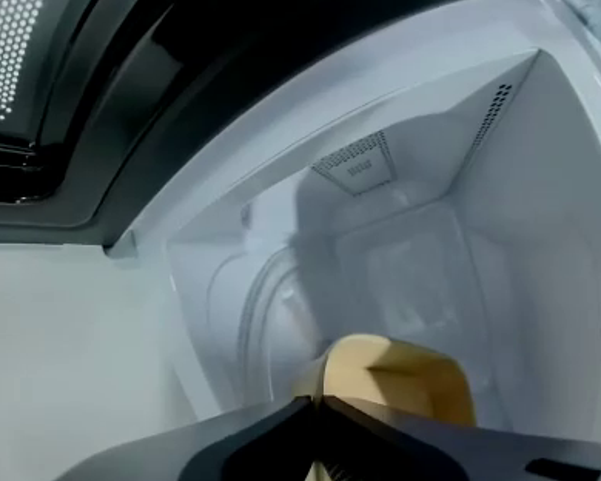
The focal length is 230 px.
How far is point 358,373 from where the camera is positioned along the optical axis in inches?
5.29

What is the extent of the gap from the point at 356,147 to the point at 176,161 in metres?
0.11

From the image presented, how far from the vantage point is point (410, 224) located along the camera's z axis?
28.6cm

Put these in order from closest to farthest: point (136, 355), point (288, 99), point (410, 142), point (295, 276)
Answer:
point (288, 99) < point (136, 355) < point (410, 142) < point (295, 276)

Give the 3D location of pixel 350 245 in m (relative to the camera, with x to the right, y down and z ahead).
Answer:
(0.067, 0.006, 0.307)

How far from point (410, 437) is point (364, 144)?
0.523 feet

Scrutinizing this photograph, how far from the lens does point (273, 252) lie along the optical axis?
0.643 feet

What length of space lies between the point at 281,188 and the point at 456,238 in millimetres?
233

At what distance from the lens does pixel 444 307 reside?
256 mm

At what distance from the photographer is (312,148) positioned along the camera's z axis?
3.36 inches

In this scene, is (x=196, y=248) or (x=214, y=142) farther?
(x=196, y=248)

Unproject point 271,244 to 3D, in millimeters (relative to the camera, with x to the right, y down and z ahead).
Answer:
(-24, 3, 198)

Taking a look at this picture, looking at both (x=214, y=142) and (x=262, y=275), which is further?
(x=262, y=275)

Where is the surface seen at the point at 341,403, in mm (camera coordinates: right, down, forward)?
(17, 70, 84)

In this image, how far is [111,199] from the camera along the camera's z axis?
0.286 feet

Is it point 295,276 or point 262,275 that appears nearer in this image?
point 262,275

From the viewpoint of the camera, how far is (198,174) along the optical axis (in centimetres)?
9.1

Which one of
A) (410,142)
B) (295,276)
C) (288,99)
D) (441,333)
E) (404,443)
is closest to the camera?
(404,443)

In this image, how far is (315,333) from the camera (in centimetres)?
21.2

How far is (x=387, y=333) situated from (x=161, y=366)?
0.26 meters

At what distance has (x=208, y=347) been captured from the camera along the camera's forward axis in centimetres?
12.4

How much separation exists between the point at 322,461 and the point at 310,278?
16.6 centimetres

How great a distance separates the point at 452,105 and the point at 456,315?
26.9 centimetres
